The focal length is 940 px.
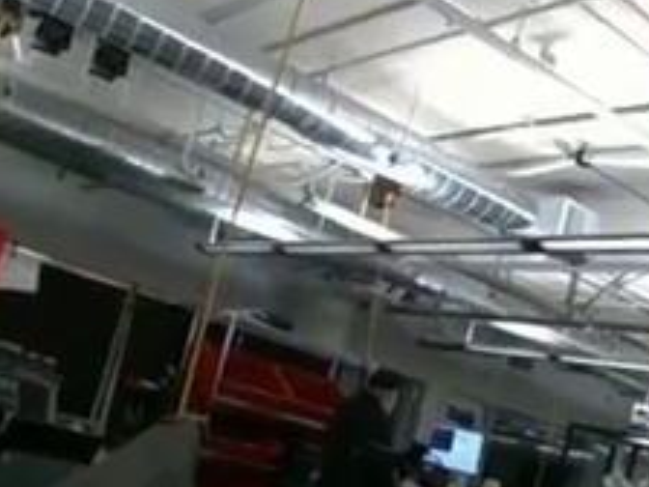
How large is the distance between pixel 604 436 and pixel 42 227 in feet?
11.449

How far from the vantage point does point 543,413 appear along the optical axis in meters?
5.667

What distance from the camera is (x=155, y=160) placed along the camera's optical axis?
519.0 centimetres

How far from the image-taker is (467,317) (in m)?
5.605

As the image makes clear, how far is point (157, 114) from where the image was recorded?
5.131 metres

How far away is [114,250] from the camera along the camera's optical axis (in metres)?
5.311

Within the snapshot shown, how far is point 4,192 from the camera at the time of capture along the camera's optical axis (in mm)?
5166

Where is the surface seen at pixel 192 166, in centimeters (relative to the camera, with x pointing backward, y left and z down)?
(-525.9, 73.3, -42.0)

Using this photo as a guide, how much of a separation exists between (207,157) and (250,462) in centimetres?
171.0

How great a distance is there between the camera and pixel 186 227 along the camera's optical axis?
5538 mm

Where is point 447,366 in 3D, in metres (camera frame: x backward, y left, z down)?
(-5.618, -0.739, 0.744)

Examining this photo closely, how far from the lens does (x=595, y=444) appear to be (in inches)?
219.29

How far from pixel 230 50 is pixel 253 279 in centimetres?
162.3

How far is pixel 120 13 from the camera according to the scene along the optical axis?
4059 millimetres

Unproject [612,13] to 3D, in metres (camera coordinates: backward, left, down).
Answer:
(-3.525, -1.068, -0.850)

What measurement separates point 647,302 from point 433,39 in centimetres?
241.8
